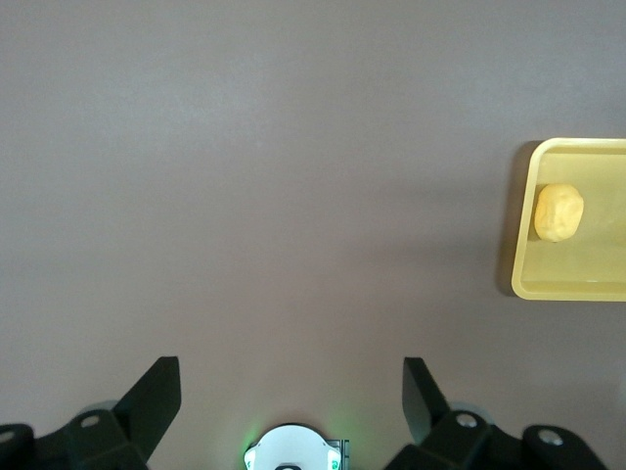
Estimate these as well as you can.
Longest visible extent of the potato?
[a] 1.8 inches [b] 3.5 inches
[b]
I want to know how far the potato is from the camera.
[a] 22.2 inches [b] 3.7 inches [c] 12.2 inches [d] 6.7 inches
[a]
